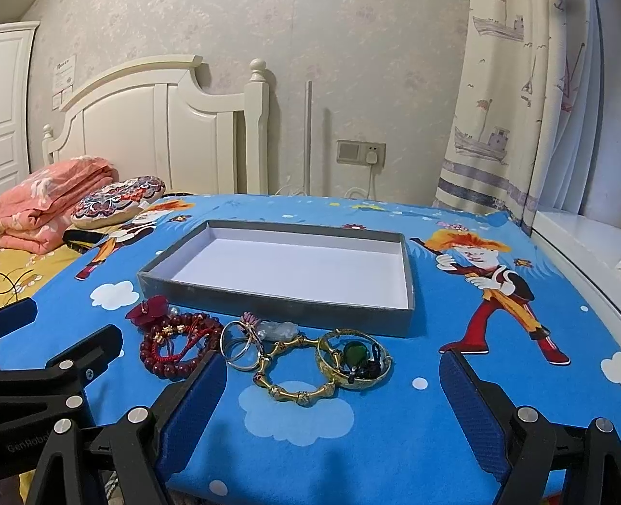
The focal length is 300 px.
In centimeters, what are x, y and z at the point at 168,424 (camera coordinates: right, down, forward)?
(-4.0, 4.6, 6.5)

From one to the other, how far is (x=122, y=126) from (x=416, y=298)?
4.749 feet

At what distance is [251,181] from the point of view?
110.8 centimetres

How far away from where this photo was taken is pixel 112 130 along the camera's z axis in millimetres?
1122

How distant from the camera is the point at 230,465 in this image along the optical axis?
0.147m

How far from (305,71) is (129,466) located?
1.153 m

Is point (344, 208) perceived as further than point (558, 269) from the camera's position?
Yes

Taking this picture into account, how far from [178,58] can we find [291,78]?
47.4cm

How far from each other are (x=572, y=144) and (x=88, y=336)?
30.31 inches

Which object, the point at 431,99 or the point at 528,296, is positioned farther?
the point at 431,99

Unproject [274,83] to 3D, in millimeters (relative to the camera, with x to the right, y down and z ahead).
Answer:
(-144, -635, 987)

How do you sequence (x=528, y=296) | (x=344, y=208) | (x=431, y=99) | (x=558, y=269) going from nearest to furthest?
(x=528, y=296) < (x=558, y=269) < (x=344, y=208) < (x=431, y=99)

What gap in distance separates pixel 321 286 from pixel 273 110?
92.4 centimetres

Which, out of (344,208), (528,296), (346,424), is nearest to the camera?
(346,424)

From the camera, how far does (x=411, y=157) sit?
1.013 m

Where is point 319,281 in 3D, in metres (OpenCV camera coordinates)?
(0.010, 0.033, 0.338)

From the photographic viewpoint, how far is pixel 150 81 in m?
0.998

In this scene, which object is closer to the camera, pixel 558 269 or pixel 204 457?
pixel 204 457

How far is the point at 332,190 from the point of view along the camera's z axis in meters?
1.120

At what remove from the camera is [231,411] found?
0.609 feet

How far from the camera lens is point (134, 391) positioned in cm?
19.1

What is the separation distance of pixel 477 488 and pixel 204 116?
1260 mm

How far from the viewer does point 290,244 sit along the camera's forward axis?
0.422 meters
